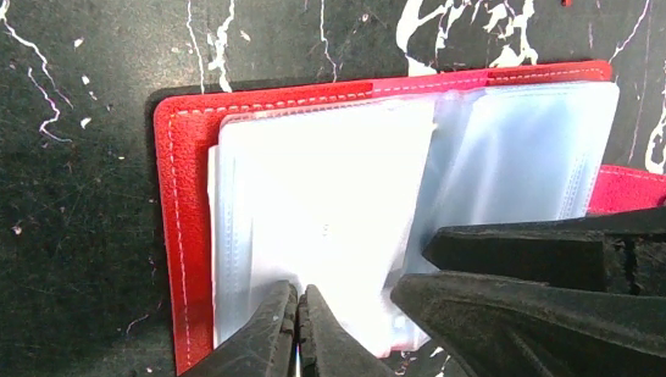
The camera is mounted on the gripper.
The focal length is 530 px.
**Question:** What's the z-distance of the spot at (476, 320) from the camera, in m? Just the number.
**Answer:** 0.143

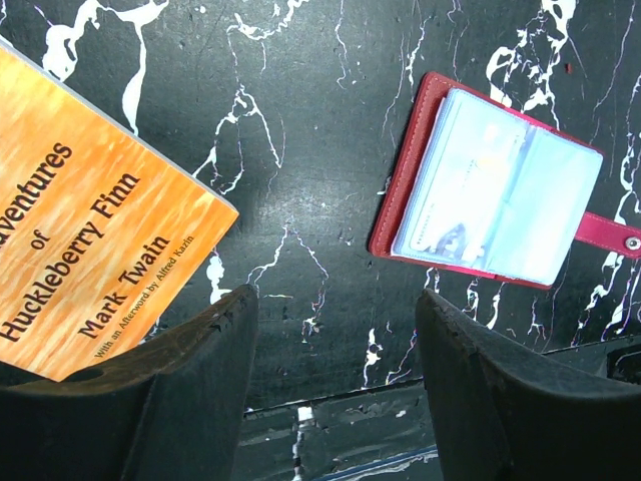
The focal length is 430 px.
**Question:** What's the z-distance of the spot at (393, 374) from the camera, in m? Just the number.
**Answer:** 0.286

